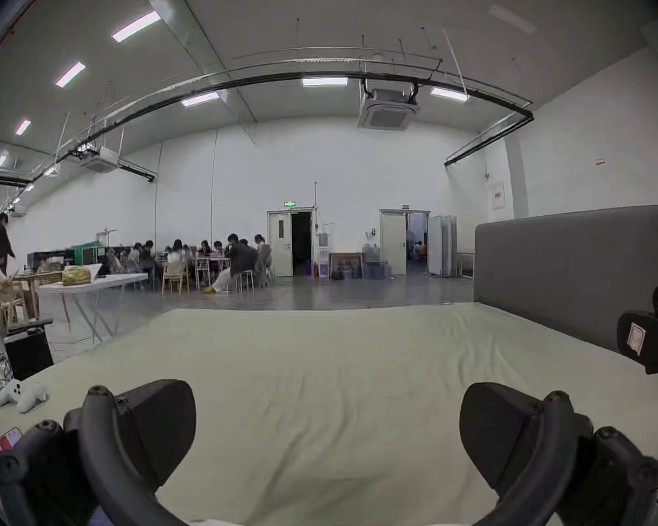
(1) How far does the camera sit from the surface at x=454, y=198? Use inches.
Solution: 217.9 inches
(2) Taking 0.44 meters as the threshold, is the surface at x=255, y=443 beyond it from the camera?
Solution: nope
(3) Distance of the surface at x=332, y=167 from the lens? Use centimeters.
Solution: 540.2 centimeters
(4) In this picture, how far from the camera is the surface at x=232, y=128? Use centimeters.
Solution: 522.1 centimeters
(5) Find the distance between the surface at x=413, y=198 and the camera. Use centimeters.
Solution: 551.0 centimeters
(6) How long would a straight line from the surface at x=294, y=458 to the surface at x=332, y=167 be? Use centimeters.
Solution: 574.6 centimeters
